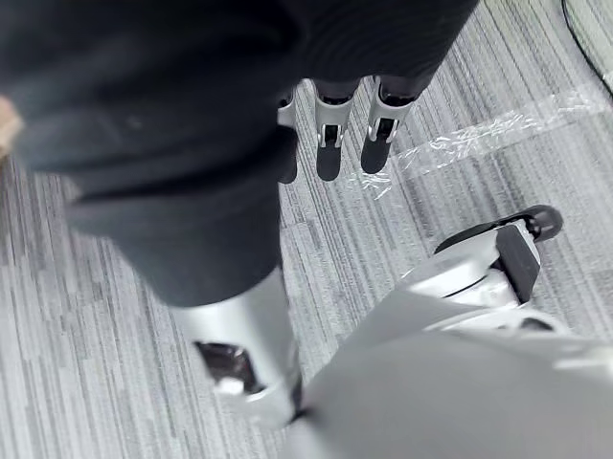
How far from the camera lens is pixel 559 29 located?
0.48 m

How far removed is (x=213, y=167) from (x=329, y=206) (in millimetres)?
582

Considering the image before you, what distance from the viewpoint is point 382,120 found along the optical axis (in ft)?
0.50

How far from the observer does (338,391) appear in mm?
143

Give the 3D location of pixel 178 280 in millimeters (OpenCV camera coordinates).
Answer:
(-21, 7, 51)

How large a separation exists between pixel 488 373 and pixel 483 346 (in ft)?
0.07

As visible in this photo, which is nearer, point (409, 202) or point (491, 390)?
point (491, 390)

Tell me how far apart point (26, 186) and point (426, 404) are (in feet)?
4.36

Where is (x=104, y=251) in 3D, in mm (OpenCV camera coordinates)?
(-588, 34, 885)

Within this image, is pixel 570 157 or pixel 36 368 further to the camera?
pixel 36 368

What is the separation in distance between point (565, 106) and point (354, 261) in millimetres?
442

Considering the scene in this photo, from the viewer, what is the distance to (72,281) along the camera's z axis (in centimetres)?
94.3

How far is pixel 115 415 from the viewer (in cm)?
84.0

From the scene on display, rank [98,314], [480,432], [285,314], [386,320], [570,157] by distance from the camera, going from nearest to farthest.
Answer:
[285,314] < [480,432] < [386,320] < [570,157] < [98,314]

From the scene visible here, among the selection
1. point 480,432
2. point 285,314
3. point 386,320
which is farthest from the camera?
point 386,320

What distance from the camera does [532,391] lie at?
0.11m

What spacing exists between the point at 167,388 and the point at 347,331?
0.52 meters

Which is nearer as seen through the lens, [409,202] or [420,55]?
[420,55]

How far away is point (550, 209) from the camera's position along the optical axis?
47.2 centimetres

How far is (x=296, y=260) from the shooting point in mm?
641

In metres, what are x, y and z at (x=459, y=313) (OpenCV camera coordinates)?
(0.109, 0.049, 0.196)

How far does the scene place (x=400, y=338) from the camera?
17.7 cm

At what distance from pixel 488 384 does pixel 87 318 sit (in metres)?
1.09
